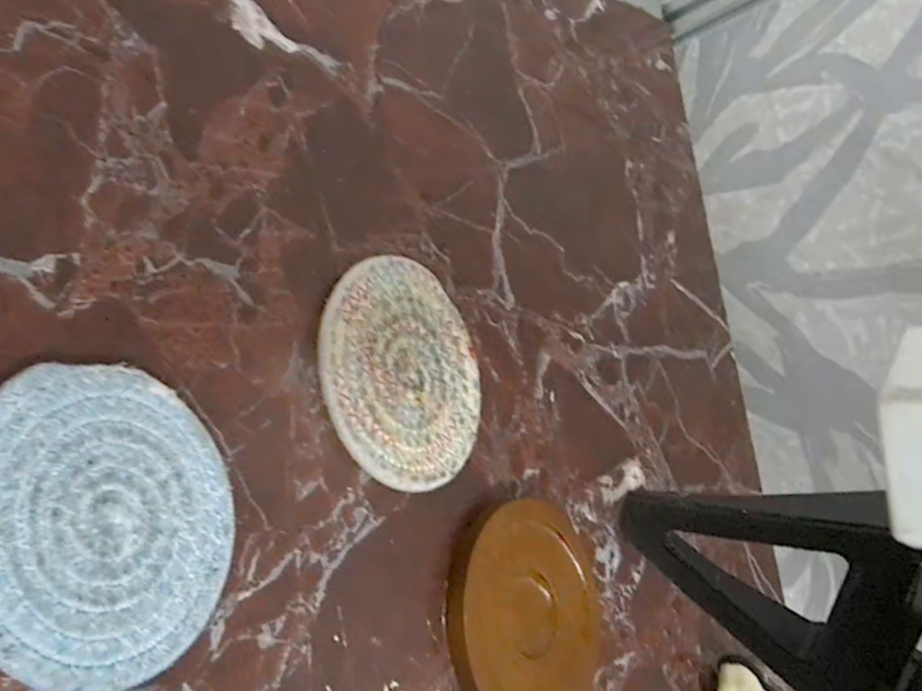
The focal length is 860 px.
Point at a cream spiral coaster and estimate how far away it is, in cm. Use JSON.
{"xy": [400, 376], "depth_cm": 41.0}
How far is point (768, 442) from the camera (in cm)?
72.1
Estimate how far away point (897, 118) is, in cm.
65.4
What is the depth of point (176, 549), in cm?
31.5
